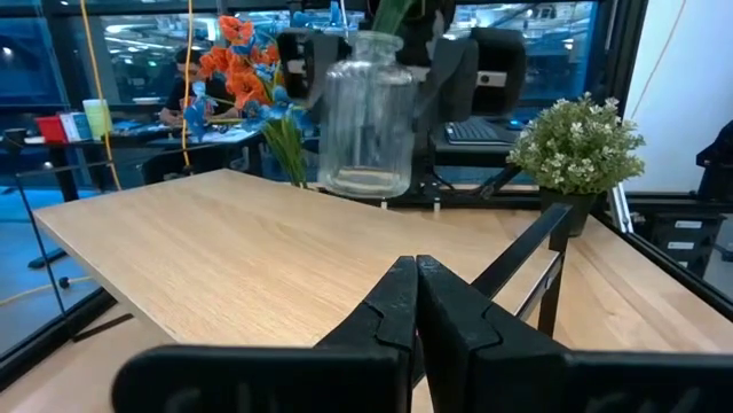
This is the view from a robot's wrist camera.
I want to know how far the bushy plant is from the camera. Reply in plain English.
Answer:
The distance from the camera to the bushy plant is 541 millimetres.
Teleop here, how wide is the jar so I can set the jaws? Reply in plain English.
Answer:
In reality, the jar is 56 millimetres wide.
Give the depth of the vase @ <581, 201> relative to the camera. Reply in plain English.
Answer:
The vase @ <581, 201> has a depth from the camera of 582 millimetres.
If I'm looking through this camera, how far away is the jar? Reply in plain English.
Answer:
The depth of the jar is 222 millimetres.
